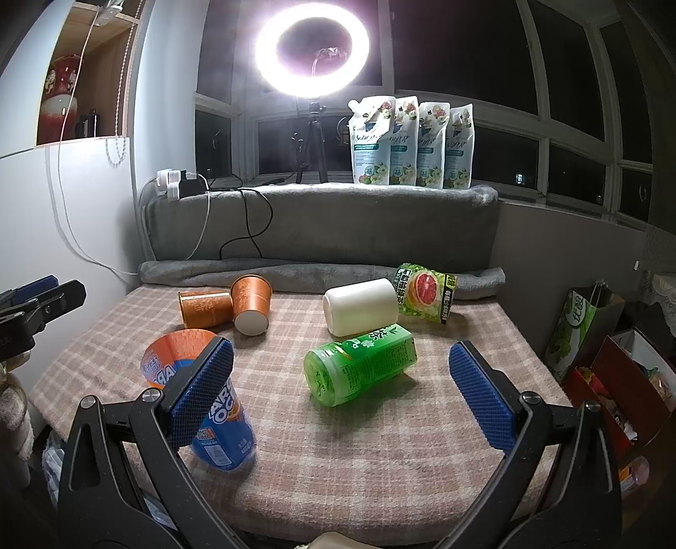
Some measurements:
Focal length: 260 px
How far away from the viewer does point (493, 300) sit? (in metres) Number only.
0.407
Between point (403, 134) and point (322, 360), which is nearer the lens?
point (322, 360)
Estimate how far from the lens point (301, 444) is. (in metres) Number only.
0.191
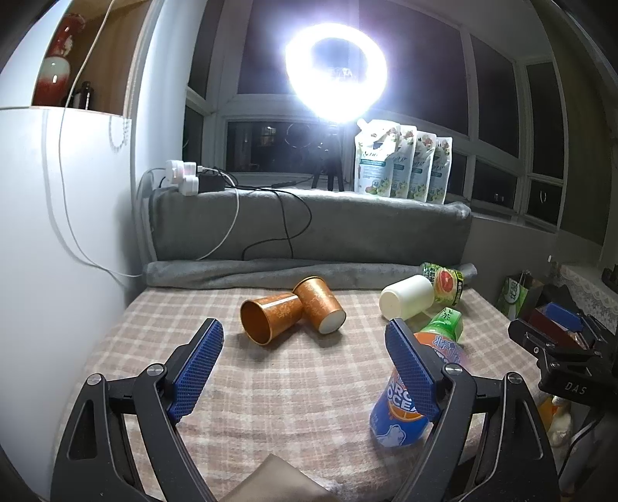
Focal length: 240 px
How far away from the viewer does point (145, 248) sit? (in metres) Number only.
0.455
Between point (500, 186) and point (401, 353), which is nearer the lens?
point (401, 353)
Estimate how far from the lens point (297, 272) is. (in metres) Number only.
0.466
